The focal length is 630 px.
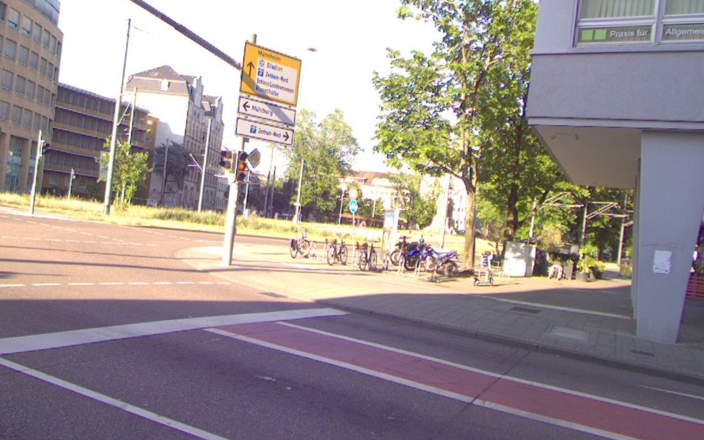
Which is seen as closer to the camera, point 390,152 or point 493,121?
point 390,152

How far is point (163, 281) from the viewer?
12124 millimetres

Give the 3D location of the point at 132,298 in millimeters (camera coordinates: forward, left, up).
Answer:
(9374, 3388, -1171)

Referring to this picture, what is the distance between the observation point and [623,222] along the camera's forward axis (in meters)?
85.3

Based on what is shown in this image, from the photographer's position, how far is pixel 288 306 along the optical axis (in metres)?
11.9

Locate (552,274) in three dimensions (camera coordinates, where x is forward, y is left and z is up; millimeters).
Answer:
(36089, -10592, -2834)

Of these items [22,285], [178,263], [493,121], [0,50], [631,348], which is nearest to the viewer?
[22,285]

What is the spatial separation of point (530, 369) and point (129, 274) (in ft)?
25.2

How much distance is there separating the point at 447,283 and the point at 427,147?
5.10 metres

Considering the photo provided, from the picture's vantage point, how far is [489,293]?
20.8 metres

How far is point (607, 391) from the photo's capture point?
8.61m

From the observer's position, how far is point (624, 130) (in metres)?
13.9

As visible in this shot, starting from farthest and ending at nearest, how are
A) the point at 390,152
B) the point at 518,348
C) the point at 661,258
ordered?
the point at 390,152, the point at 661,258, the point at 518,348

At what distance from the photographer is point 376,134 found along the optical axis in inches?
1091

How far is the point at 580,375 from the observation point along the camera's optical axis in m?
9.54

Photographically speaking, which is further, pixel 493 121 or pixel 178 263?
pixel 493 121

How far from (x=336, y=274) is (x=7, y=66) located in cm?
6527

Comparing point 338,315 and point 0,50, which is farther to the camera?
point 0,50

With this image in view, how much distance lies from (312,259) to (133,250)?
825cm

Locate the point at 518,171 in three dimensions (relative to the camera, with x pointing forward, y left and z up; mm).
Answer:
(35612, -8744, 2543)

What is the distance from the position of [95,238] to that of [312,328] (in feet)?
42.3

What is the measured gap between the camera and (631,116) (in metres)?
13.6

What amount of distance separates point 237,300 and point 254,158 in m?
7.12
